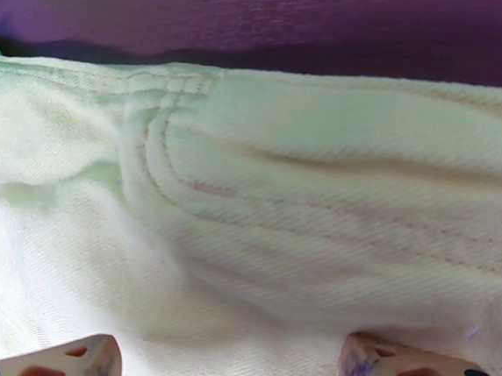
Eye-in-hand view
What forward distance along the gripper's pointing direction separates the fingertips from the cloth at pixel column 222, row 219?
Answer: 2.2 cm.
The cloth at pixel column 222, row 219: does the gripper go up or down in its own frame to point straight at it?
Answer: Up.
